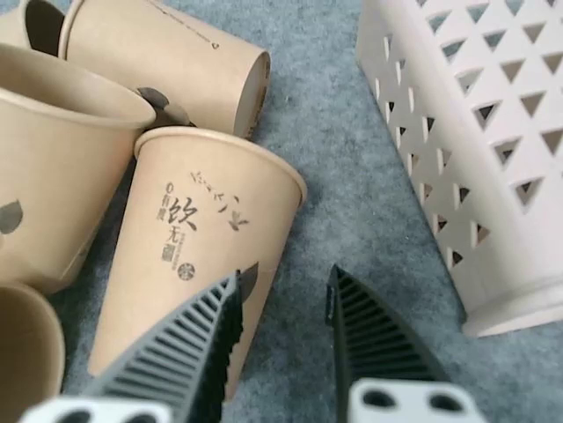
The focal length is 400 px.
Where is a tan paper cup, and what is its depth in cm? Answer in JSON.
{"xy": [71, 123], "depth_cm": 12.5}
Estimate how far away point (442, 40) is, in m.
0.147
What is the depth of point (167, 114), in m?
0.175
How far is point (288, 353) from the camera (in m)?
0.158
